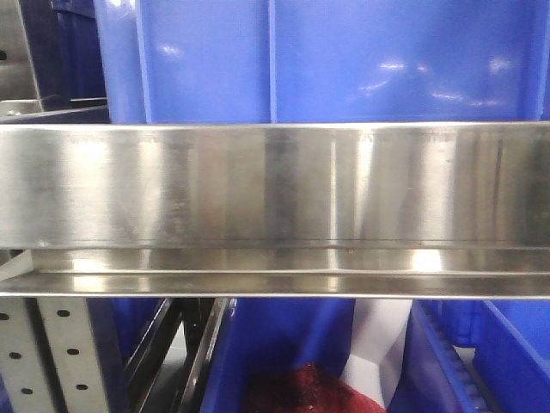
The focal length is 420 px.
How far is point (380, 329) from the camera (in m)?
0.814
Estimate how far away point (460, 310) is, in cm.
92.0
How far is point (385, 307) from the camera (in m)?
0.803
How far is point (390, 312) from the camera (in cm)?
80.0
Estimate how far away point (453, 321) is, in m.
0.950
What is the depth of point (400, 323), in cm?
78.7
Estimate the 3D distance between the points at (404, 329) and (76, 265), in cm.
65.6
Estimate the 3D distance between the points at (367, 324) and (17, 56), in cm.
71.7
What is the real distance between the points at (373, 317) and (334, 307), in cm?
7.6
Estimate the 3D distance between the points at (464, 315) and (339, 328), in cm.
28.5
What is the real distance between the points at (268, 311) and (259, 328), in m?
0.046
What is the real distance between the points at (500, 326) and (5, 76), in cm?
82.9
